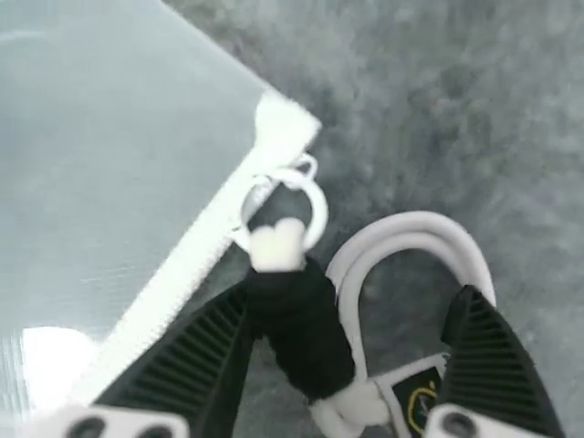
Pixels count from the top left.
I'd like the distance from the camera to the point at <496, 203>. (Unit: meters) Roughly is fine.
About 0.15 m.
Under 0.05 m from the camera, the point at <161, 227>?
No.
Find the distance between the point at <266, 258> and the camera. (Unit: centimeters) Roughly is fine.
About 11 cm.
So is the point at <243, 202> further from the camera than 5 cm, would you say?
Yes.
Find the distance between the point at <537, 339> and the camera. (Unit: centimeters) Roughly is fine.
About 15 cm.
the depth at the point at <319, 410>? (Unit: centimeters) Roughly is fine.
About 12 cm.
